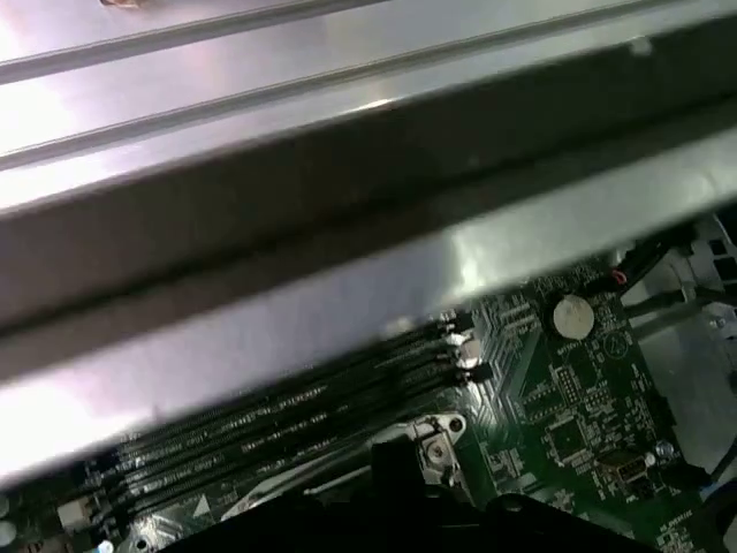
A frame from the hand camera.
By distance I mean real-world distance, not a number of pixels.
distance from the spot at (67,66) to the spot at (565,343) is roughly 10 inches
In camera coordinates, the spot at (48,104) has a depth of 8 inches.
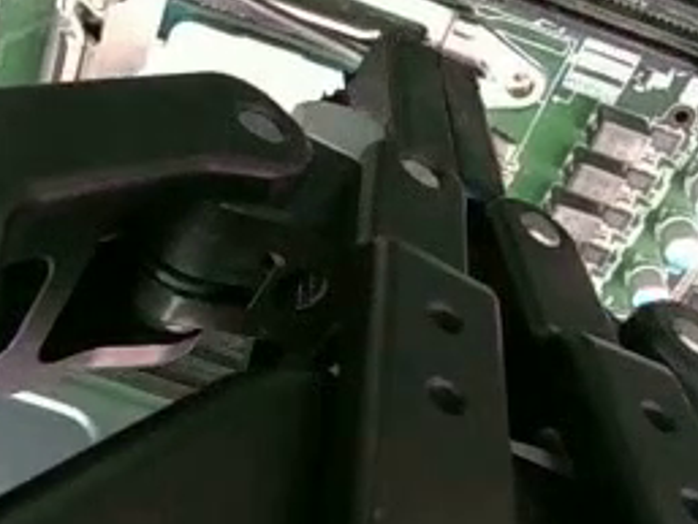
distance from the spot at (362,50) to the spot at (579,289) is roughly 4 inches
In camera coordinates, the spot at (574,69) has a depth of 8 inches.
